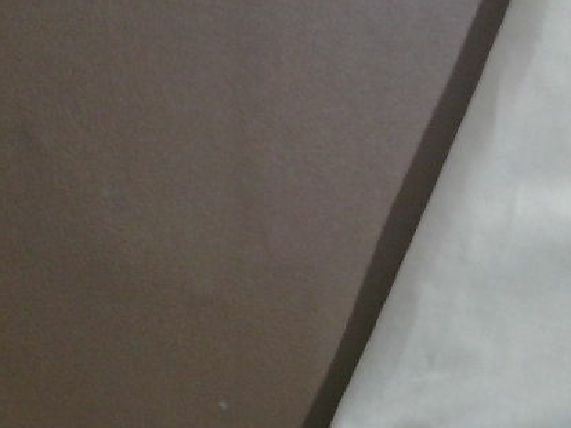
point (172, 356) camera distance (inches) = 6
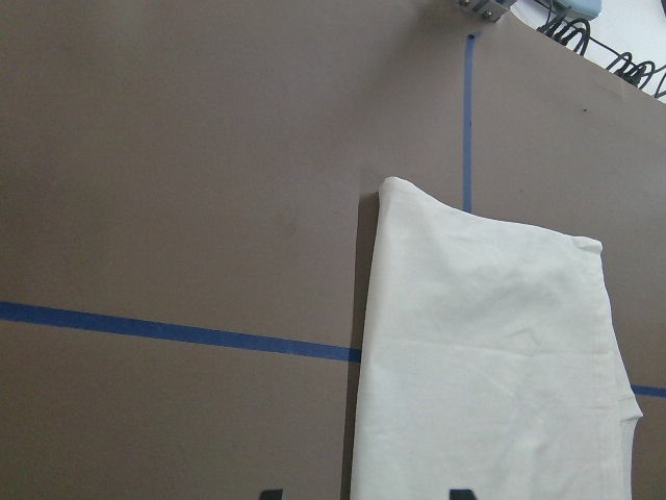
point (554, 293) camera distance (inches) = 19
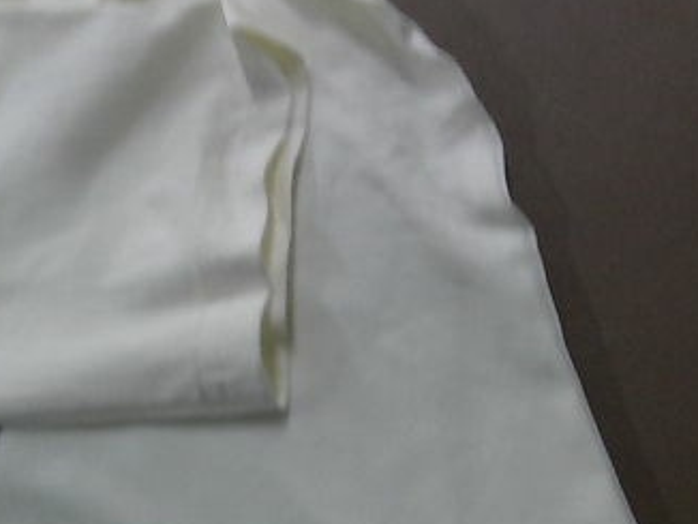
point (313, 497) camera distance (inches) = 9
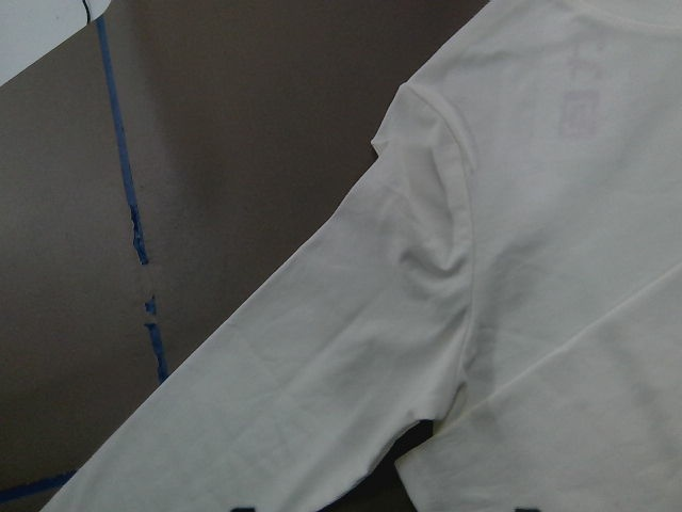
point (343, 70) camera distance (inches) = 14
